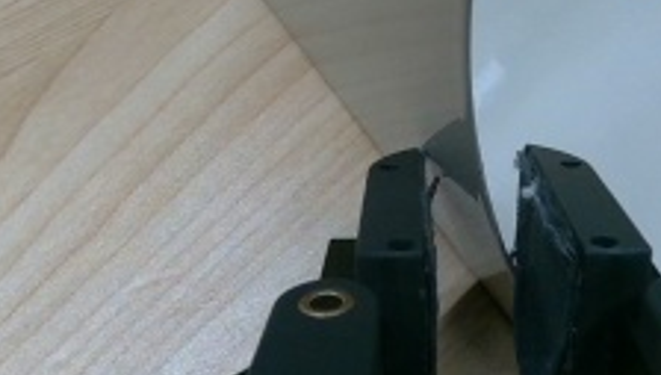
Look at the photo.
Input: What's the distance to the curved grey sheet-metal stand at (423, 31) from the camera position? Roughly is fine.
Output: About 89 mm.
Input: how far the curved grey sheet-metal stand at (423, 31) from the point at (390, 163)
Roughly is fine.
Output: About 21 mm.
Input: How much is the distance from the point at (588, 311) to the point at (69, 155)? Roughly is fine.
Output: About 116 mm.
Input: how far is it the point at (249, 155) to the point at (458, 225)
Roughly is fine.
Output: About 55 mm.
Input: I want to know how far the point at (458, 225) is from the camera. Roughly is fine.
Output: About 102 mm.
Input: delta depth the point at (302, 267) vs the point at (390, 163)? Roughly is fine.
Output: About 24 mm.
